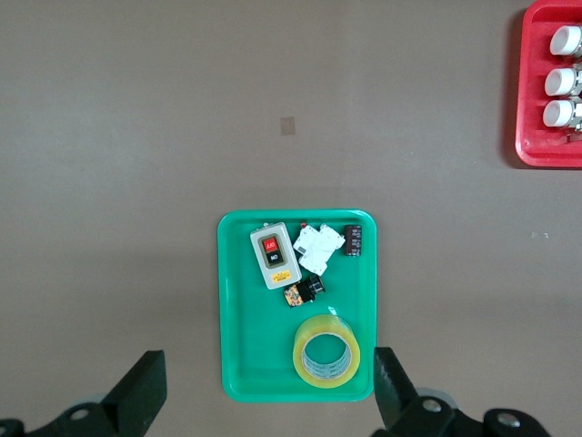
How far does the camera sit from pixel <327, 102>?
0.588 m.
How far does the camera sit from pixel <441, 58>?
0.581 m.
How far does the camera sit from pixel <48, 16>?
0.579 m.
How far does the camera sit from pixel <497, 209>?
0.602 m.
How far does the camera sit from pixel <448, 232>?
0.606 m.
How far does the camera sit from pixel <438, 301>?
0.617 m.
